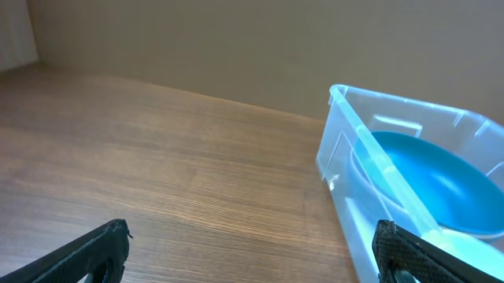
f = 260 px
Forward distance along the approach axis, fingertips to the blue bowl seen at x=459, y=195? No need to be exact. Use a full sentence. The forward offset of the blue bowl seen at x=459, y=195 from the gripper's fingertips along the approach axis is 23 cm.
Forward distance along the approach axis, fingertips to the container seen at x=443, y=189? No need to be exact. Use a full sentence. The forward offset of the container seen at x=443, y=189 from the gripper's fingertips along the approach axis is 25 cm.
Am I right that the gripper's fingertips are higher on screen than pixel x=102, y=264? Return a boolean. True.
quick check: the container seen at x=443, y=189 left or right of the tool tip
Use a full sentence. To bring the tool in line with the container seen at x=443, y=189, nudge it right.
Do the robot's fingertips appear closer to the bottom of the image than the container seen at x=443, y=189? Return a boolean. True.
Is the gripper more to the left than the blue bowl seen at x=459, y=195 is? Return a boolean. true
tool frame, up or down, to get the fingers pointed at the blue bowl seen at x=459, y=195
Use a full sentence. To aim directly at the blue bowl seen at x=459, y=195, the end effector must shift, in its own frame, down.
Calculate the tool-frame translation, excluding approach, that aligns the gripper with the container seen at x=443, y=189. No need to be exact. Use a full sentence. The sideways and vertical offset from the gripper's axis to the container seen at x=443, y=189 is 30 cm right and 17 cm down.
